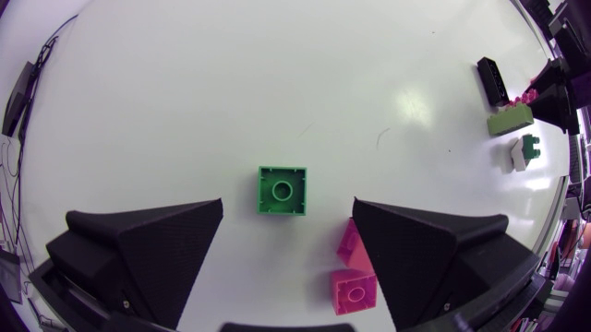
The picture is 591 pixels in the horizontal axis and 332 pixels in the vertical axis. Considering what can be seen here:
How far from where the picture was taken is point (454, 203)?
148 mm

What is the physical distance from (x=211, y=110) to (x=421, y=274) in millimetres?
176

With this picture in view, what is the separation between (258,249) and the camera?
14.7 cm

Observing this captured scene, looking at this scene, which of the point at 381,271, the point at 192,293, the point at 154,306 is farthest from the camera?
the point at 192,293

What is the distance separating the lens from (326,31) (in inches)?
7.16

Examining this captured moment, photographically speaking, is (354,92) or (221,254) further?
(354,92)

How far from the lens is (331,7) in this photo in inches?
7.45

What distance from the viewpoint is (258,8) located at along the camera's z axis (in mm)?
190

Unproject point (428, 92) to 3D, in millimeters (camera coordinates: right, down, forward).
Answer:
(142, -57, 169)

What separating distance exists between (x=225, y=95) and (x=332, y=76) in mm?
94

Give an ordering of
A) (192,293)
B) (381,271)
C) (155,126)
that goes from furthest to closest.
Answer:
(155,126) > (192,293) > (381,271)

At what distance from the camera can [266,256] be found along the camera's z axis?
146 mm

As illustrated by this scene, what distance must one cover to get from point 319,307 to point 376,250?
102mm

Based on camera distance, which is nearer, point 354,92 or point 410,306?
point 410,306

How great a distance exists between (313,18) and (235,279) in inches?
9.98

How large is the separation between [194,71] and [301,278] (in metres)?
0.203

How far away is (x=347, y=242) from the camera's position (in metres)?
0.135

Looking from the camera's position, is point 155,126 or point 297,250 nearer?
point 297,250

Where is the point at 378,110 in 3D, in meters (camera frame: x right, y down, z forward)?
(0.079, -0.034, 0.166)

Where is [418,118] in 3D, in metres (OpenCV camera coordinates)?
(0.123, -0.029, 0.164)

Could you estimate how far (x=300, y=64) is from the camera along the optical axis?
175 millimetres

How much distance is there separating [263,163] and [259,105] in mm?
48

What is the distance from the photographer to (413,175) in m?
0.155
